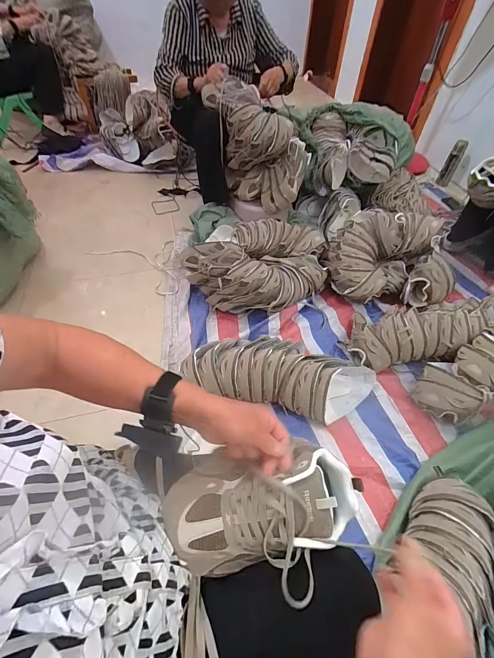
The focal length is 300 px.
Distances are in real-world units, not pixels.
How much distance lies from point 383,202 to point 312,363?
3.147ft

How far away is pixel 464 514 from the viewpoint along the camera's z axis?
601mm

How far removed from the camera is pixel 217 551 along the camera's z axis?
0.353 m

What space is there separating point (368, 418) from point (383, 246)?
0.652 metres

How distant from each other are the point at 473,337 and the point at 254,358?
67.4 centimetres

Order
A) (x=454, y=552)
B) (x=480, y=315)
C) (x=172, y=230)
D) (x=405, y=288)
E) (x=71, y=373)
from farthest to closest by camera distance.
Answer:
1. (x=172, y=230)
2. (x=405, y=288)
3. (x=480, y=315)
4. (x=454, y=552)
5. (x=71, y=373)

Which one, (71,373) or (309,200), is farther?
(309,200)

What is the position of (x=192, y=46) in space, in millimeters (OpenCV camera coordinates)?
(-221, -1151, 1225)

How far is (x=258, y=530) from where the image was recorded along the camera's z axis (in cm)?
34.7

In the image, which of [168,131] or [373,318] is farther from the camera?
[168,131]

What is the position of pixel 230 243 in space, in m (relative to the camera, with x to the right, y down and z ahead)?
(-0.056, -0.297, 1.049)

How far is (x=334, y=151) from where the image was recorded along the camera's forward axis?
53.61 inches

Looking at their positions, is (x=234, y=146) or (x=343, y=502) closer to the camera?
(x=343, y=502)

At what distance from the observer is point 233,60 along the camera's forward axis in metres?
1.273

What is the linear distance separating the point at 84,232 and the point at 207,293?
2.537 ft

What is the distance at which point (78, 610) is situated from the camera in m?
0.192

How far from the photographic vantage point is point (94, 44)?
202.0 centimetres

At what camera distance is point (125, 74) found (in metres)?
2.063

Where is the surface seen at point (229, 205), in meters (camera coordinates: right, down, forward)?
(-0.076, -0.538, 1.312)

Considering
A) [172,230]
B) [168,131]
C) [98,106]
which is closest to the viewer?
[172,230]

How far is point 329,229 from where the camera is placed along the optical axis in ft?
4.509

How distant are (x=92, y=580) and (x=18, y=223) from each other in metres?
1.154

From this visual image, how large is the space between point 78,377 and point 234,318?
799 millimetres
